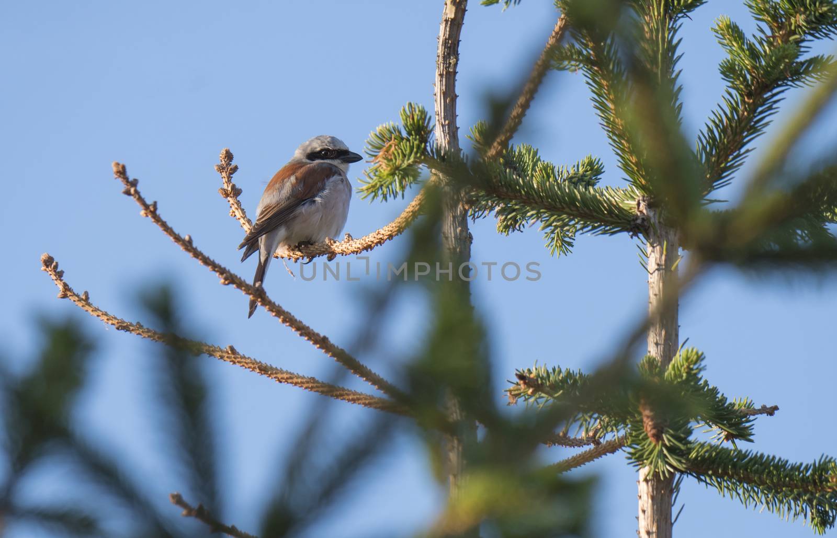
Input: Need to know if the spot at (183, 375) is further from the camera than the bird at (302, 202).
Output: no
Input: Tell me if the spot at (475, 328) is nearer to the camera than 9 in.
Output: no
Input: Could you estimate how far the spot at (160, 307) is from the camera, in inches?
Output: 14.7
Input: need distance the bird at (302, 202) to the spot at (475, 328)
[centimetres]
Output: 47.0
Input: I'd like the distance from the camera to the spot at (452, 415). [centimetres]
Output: 37.8
